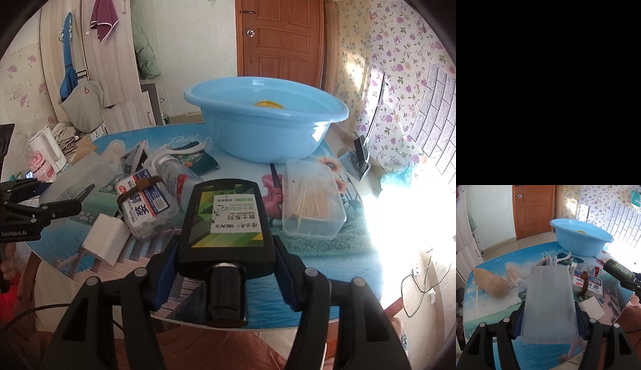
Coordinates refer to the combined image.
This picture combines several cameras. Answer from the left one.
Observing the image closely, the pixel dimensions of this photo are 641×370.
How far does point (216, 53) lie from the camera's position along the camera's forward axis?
3.839 feet

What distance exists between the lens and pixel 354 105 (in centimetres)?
108.6

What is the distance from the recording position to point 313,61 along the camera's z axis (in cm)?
120.4

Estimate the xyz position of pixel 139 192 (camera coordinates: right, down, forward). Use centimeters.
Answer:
(-9.1, 0.0, 16.9)

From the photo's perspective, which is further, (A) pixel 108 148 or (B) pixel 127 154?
(A) pixel 108 148

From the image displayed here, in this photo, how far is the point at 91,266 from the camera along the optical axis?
134 millimetres

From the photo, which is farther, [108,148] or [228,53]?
[228,53]

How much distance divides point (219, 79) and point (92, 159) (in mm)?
273

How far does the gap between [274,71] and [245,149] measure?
63.06 inches

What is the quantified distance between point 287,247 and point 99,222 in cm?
19.0

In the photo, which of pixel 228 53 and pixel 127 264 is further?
pixel 228 53

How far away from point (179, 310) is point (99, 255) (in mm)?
85

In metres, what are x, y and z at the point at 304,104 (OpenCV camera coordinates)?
(0.154, -0.173, 0.285)

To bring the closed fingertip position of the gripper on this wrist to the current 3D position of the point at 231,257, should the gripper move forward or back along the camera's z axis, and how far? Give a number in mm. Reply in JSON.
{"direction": "back", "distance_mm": 41}

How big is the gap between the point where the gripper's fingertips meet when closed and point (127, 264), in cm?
10.2

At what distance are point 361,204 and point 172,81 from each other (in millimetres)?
1674

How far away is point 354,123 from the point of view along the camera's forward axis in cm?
115.8

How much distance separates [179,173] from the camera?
177mm

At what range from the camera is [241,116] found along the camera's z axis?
0.170 meters

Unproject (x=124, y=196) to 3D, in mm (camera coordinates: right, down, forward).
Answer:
(-105, 5, 160)

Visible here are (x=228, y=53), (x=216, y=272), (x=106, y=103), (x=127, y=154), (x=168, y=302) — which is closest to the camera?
(x=216, y=272)

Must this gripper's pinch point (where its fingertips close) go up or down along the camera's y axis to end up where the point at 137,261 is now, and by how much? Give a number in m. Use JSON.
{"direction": "down", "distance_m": 0.029}

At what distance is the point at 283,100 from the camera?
31.2 cm

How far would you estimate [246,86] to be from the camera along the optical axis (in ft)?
1.044

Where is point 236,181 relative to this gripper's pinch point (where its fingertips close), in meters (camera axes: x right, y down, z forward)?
(0.007, -0.045, 0.009)

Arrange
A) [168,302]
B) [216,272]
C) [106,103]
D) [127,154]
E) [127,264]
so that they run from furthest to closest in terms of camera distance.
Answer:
1. [106,103]
2. [127,154]
3. [127,264]
4. [168,302]
5. [216,272]

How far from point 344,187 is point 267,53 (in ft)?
5.273
